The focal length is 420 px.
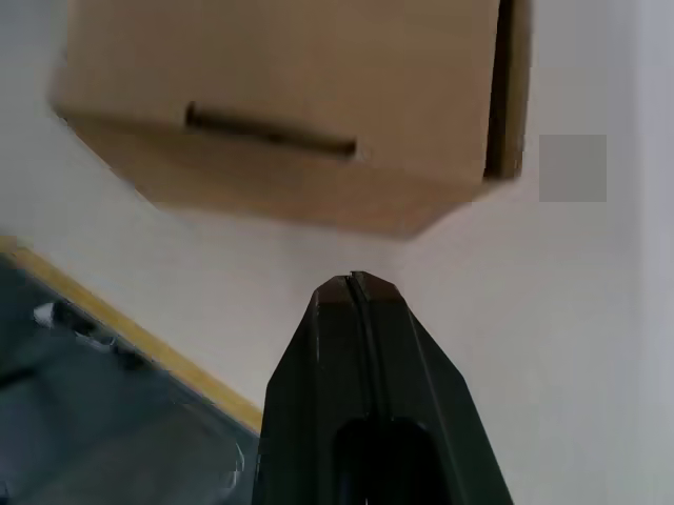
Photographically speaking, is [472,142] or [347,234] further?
[347,234]

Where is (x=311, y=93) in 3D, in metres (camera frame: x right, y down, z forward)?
(-0.004, -0.040, 0.103)

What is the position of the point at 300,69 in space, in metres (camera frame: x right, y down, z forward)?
(-0.007, -0.046, 0.103)

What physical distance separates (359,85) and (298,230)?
2.83 inches

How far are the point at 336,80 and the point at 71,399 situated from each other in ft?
2.62

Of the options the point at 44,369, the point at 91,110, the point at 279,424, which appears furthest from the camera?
the point at 44,369

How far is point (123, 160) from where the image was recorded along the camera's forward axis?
12.2 centimetres

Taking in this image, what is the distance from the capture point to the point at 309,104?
102 mm

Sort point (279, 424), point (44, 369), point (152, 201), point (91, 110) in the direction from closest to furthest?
point (279, 424) < point (91, 110) < point (152, 201) < point (44, 369)

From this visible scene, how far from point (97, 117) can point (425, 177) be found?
79mm

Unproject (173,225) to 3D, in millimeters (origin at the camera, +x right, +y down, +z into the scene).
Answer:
(-60, -11, 162)

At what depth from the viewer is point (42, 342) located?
0.74m

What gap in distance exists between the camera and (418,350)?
6.5 centimetres

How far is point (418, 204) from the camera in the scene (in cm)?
12.7

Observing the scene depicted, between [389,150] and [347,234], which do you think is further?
[347,234]

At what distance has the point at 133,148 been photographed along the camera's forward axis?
0.369ft

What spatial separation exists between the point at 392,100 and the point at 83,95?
0.07 meters

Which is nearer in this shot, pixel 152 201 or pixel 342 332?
pixel 342 332

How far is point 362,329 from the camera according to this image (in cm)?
6.7

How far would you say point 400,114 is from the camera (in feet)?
0.34

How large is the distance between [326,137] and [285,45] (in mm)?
26

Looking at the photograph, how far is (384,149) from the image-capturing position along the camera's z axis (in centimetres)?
10.3
